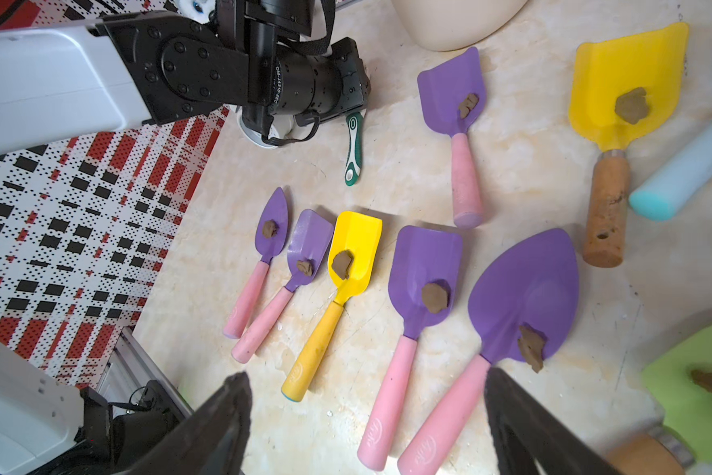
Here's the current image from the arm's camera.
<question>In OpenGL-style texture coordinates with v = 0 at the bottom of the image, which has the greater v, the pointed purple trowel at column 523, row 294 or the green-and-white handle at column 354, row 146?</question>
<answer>The green-and-white handle</answer>
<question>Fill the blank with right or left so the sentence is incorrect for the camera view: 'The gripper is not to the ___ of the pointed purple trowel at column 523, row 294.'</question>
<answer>Left</answer>
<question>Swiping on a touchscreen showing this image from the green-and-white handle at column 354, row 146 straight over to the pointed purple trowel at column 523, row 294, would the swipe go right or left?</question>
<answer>Right</answer>
